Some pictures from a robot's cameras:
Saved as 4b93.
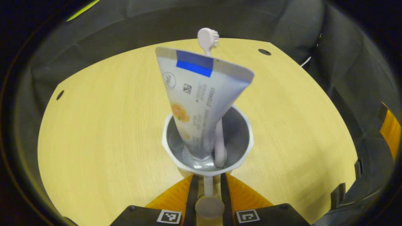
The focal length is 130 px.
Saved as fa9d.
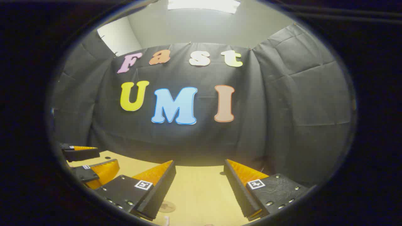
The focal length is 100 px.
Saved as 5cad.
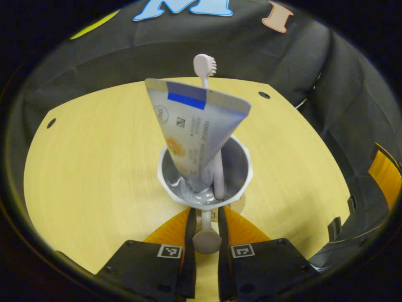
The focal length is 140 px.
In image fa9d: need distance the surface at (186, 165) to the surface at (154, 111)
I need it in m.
roughly 0.538 m

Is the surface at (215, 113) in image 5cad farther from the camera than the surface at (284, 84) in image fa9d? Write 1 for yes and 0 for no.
0

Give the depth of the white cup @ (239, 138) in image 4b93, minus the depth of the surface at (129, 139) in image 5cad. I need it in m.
-0.156 m

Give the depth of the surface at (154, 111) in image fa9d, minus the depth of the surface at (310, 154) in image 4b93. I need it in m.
0.525 m

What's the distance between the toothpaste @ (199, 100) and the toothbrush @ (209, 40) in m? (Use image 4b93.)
roughly 0.076 m

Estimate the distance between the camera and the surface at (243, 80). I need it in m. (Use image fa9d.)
roughly 0.750 m

